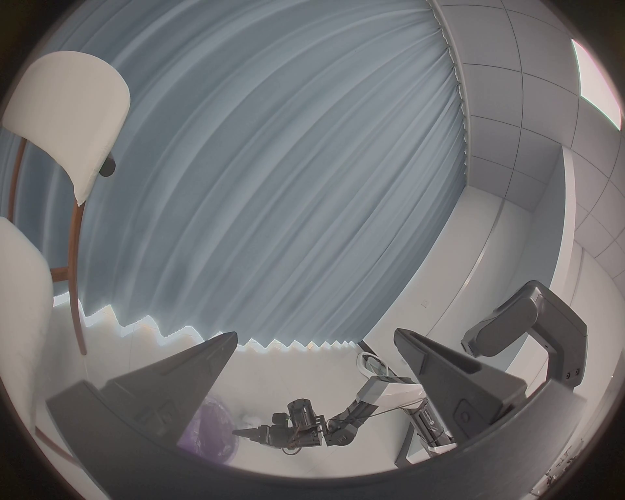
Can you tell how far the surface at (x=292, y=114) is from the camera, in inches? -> It's about 19.0 in away.
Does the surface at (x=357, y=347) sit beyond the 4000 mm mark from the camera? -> no
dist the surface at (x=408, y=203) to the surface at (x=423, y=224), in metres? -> Roughly 0.440 m.
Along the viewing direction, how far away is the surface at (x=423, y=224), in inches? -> Roughly 52.2 in.
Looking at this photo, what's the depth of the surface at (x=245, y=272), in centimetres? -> 66.0 cm, roughly.
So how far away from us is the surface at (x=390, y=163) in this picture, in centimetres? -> The depth is 79.6 cm.
